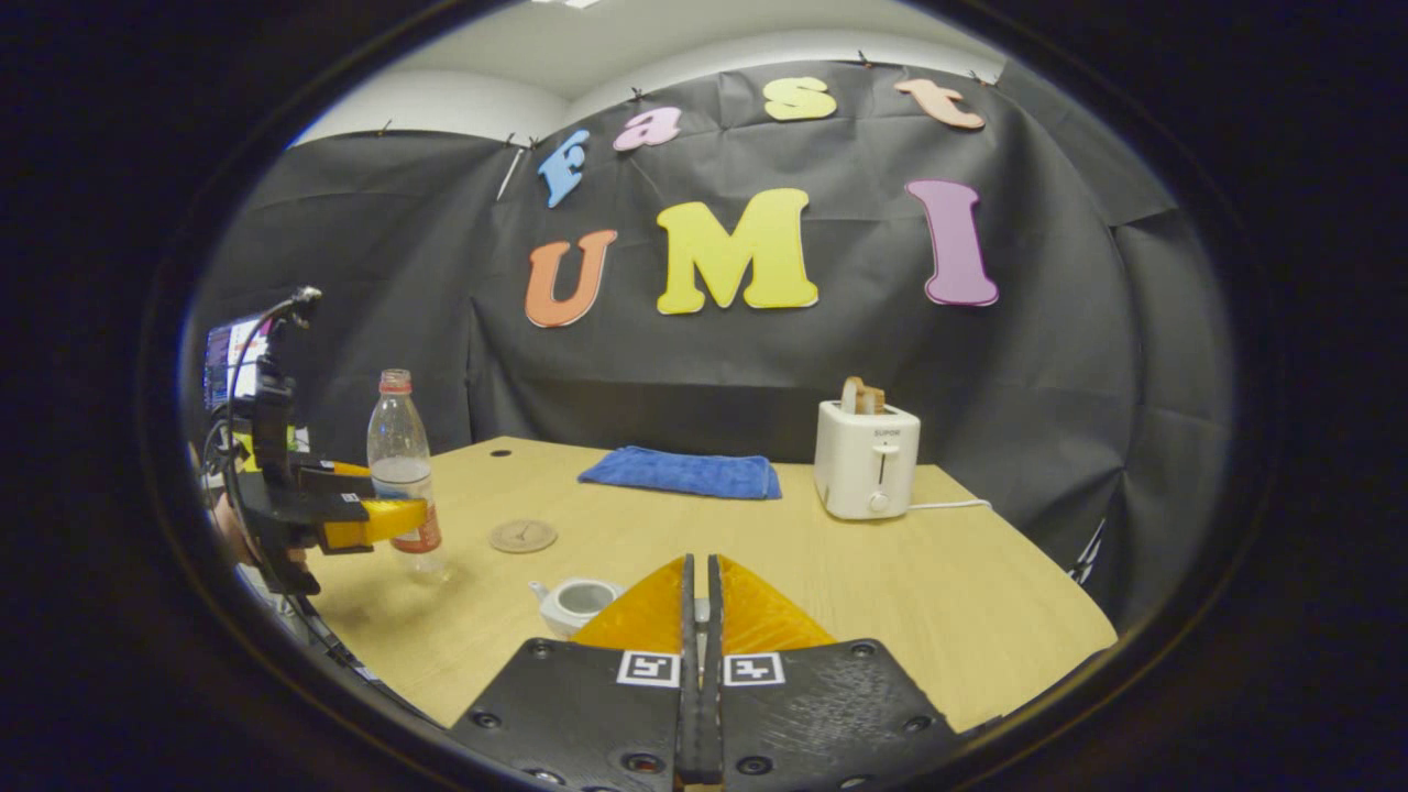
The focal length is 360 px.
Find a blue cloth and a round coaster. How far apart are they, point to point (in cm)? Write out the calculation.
Blue cloth: pixel (682, 473), depth ≈ 66.0 cm
Round coaster: pixel (523, 536), depth ≈ 41.5 cm
Difference in the image plane ≈ 21.2 cm
Depth difference = 66.0 - 41.5 = 24.5 cm
Total distance = sqrt(difference in the image plane^2 + depth difference^2) = sqrt(21.2^2 + 24.5^2) = 32.4 cm
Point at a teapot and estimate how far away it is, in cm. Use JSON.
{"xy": [576, 603], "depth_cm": 23.2}
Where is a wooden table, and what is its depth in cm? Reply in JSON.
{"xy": [969, 583], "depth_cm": 27.2}
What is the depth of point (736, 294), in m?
0.72
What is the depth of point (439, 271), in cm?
96.1
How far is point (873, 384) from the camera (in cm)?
64.1
